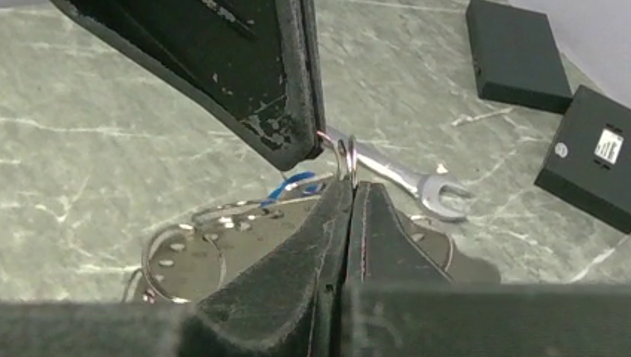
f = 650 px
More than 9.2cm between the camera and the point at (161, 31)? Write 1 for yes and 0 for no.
1
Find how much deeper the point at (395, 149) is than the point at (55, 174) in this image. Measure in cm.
8.1cm
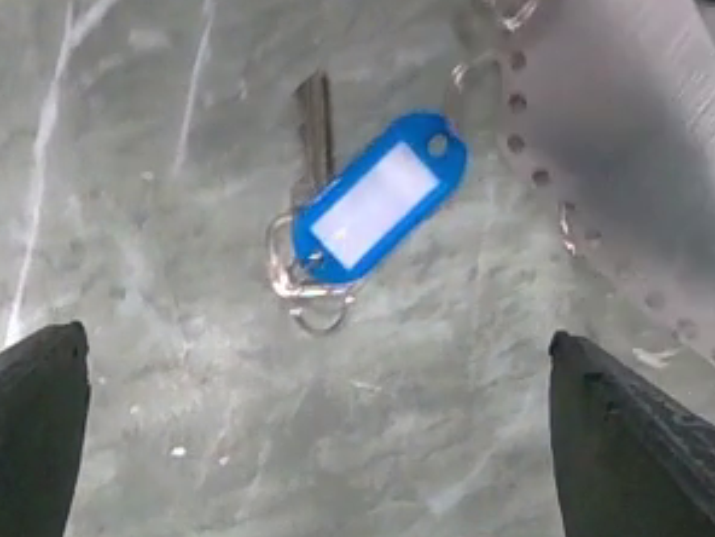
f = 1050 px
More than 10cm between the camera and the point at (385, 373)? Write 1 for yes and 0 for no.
1
